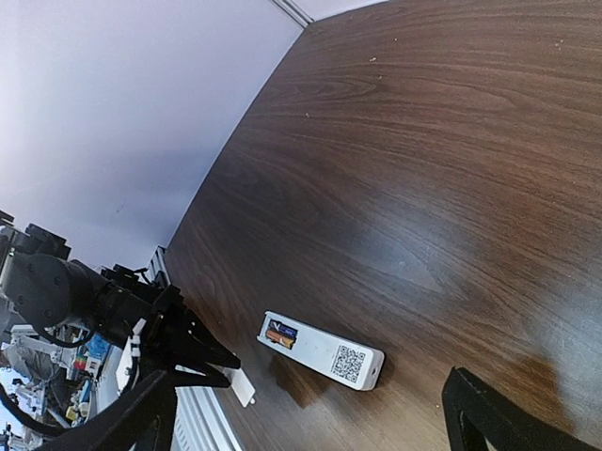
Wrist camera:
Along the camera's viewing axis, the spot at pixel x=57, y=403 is 2.267 m out.
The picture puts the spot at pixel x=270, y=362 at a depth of 0.334 m.
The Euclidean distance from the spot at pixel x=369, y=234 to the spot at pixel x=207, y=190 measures 0.468 m.
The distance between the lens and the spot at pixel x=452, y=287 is 0.230 m.
